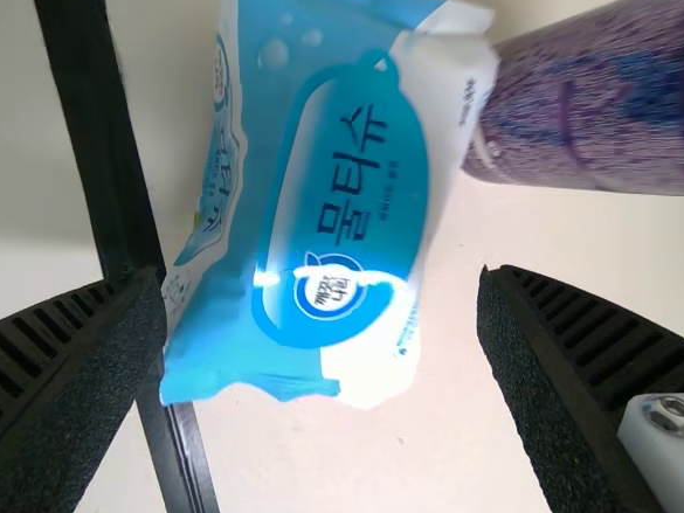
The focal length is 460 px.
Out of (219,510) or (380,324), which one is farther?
(219,510)

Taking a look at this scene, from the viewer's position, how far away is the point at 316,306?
0.409 feet

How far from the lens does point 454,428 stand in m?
0.223

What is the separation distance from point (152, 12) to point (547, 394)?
0.156m

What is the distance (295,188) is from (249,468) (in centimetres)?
13.0

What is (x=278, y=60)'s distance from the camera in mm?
110

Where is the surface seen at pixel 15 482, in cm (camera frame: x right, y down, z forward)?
(-4.4, 3.1, 6.3)

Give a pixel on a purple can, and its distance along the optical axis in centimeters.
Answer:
(622, 102), 11.3 centimeters

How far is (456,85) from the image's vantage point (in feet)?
0.400

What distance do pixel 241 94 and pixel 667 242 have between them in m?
0.256

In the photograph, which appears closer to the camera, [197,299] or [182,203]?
[197,299]

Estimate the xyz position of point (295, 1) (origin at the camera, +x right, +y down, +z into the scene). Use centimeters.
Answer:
(-1.1, -6.0, 10.8)

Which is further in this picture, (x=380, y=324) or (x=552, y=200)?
(x=552, y=200)

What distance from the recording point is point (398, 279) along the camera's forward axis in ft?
0.423

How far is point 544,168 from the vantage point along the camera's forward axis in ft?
0.499

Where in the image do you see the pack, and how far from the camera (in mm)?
(353,205), 119 mm

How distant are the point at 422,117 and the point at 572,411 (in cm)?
8.1

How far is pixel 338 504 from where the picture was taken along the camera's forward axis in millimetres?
207

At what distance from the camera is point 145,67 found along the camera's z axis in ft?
0.488
